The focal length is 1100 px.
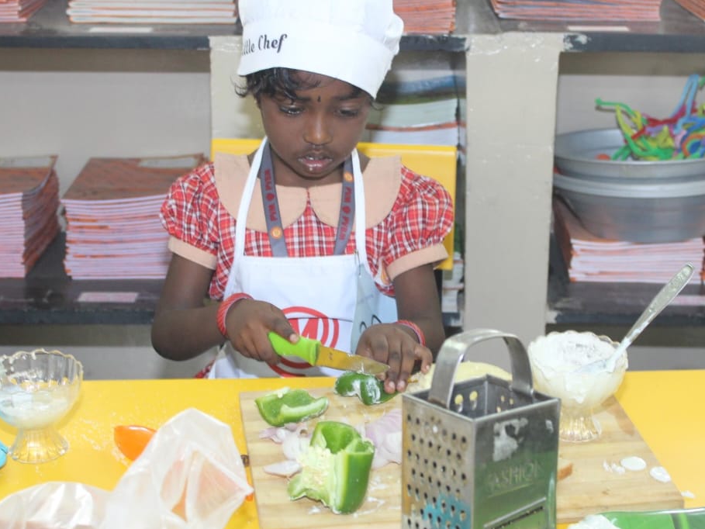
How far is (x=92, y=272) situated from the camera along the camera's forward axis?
8.20 ft

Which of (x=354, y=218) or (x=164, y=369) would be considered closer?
(x=354, y=218)

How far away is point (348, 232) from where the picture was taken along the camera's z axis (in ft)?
6.08

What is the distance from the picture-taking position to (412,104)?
2.32 m

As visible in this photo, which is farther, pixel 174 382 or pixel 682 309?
pixel 682 309

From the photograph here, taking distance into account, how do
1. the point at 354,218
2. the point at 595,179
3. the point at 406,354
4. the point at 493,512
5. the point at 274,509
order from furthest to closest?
the point at 595,179
the point at 354,218
the point at 406,354
the point at 274,509
the point at 493,512

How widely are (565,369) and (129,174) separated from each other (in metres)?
1.55

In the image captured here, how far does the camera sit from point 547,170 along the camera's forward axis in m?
2.24

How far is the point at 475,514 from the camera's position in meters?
0.89

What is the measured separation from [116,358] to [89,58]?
79cm

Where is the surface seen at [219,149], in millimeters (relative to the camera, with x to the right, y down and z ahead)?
(-243, -210, 2004)

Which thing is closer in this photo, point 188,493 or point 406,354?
point 188,493

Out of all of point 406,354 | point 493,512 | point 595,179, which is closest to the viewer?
point 493,512

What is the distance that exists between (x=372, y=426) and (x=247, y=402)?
0.19 metres

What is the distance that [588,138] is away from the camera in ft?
8.44

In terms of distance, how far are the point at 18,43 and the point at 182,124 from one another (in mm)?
594

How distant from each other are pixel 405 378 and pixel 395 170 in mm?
568

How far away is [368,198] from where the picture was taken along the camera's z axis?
6.15 feet

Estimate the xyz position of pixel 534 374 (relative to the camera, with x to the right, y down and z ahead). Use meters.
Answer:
(0.22, 0.13, 1.34)

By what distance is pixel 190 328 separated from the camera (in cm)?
174

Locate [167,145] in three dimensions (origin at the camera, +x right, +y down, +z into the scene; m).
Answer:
(-0.46, -0.30, 2.73)

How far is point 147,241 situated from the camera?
2.48 m

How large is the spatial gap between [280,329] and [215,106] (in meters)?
0.86
